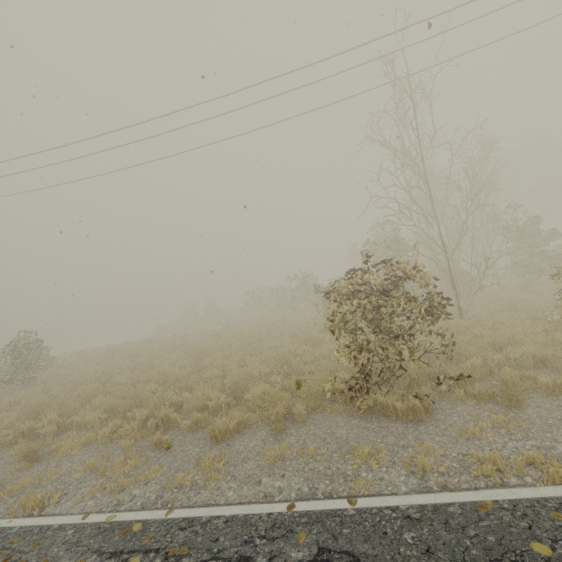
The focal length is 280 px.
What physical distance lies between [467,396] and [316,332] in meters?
7.60

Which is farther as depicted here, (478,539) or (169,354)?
(169,354)

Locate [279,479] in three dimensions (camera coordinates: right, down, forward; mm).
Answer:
(-20, 3083, 4355)

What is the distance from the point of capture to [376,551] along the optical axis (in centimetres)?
281

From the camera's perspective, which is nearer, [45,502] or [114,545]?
[114,545]

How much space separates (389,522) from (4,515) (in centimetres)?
624

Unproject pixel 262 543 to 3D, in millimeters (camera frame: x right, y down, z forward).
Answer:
(-211, 2936, 3137)

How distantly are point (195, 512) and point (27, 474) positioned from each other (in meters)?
4.97

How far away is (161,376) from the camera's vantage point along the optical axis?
10883mm

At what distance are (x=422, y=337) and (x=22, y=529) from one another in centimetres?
1023

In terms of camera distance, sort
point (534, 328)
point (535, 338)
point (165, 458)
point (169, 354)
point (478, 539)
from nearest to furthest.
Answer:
point (478, 539) → point (165, 458) → point (535, 338) → point (534, 328) → point (169, 354)

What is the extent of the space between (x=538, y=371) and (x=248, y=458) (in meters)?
6.64

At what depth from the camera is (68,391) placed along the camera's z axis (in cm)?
1195

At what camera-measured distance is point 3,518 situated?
4.55 metres

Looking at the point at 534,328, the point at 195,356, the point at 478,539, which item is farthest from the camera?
the point at 195,356

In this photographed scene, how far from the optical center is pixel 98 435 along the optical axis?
730 centimetres

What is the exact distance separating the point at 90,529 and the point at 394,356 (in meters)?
7.30

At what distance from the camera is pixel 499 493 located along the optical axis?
3.22 metres

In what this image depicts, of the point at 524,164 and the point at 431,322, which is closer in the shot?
the point at 431,322

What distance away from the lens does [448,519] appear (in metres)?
3.01

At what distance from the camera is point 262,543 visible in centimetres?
315
